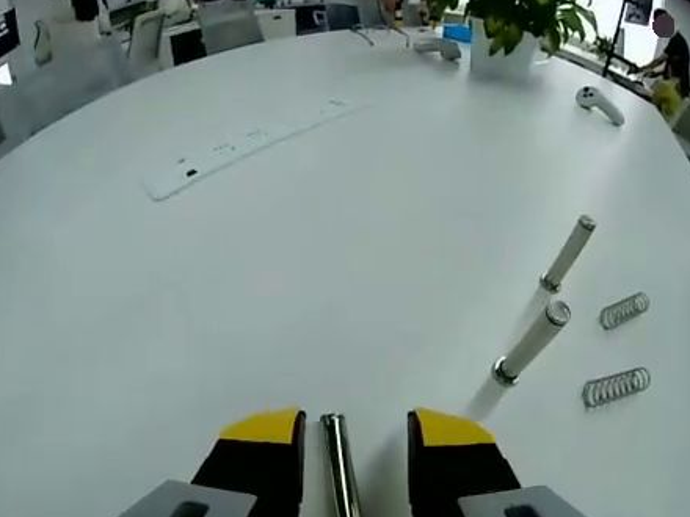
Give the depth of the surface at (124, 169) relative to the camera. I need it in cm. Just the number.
30.2
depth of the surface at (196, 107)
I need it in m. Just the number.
0.423
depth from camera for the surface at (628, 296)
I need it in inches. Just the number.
7.3
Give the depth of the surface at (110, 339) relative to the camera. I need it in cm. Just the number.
16.4
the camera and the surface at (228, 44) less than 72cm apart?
No.
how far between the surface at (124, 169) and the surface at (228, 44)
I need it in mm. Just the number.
2009
